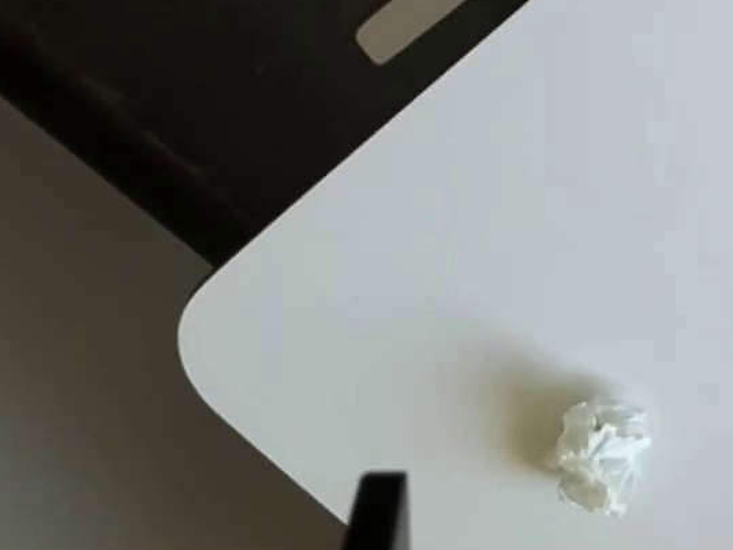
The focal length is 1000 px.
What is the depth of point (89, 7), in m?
0.911
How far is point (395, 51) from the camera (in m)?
0.922
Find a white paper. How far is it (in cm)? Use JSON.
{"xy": [604, 440], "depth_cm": 39.1}
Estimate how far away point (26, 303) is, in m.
0.670
